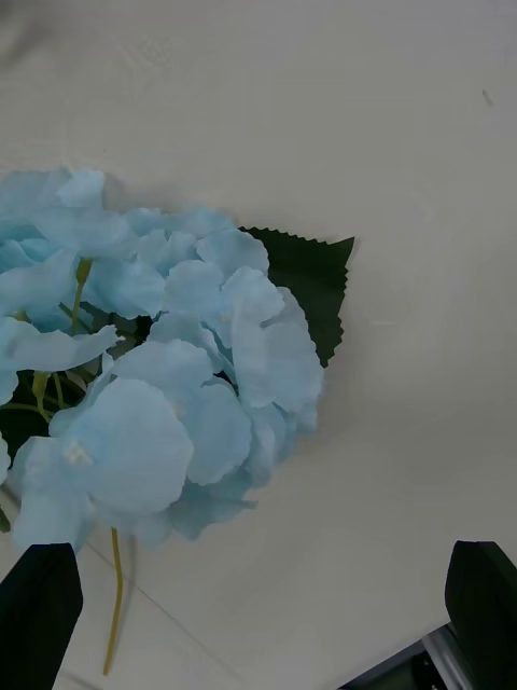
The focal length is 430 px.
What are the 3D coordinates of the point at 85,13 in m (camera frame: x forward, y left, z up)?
(0.161, 0.064, 0.128)

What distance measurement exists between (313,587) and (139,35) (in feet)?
0.946

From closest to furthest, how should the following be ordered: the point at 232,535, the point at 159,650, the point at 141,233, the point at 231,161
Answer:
the point at 141,233
the point at 231,161
the point at 232,535
the point at 159,650

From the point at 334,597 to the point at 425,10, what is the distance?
29.5 centimetres

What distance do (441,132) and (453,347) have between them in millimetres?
97

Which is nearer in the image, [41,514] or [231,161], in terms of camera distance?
[41,514]

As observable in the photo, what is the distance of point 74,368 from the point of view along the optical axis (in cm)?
12.7

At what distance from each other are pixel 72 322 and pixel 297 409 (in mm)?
81

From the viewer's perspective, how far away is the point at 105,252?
5.05 inches

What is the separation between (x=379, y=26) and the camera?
0.163m

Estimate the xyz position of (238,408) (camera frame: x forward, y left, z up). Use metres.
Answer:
(0.130, 0.004, -0.019)

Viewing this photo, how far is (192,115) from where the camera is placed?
0.564 feet

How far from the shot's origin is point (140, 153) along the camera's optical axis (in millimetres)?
176

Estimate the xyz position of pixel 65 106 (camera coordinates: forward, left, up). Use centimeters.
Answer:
(17.0, 7.6, 9.7)

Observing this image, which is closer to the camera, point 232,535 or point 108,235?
point 108,235

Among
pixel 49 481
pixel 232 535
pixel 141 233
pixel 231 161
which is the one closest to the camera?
pixel 49 481

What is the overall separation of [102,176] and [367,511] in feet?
0.700

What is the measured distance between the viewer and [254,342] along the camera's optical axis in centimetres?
14.0

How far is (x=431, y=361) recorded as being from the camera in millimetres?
206

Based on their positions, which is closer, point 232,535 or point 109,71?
point 109,71

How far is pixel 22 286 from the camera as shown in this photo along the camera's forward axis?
0.113 metres

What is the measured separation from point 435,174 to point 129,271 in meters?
0.135

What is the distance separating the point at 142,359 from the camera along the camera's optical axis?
0.127 metres
